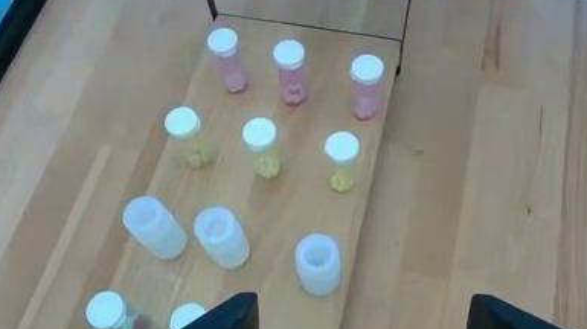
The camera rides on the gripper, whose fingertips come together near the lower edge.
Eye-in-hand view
fingertip approach distance the white bottle seen at (150, 220) (m) = 0.26
remaining gripper advance to the white cap seen at (288, 51) (m) = 0.36
Cam view up-or-down from the gripper axis for the white cap seen at (288, 51) = up
the white bottle seen at (150, 220) side relative to gripper (left/right) = left
